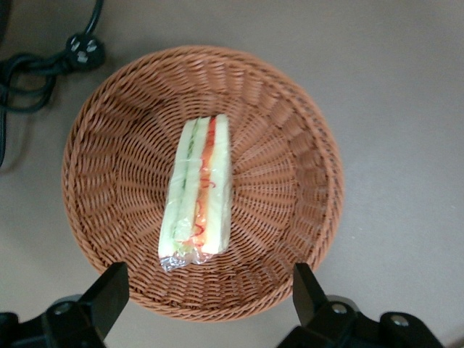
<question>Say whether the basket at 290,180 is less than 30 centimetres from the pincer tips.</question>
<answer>Yes</answer>
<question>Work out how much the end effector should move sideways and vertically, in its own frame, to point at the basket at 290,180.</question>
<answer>Right: 7.8 centimetres; up: 2.2 centimetres</answer>
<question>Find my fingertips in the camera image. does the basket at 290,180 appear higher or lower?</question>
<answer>Higher</answer>
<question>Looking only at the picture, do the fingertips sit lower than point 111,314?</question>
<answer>No</answer>
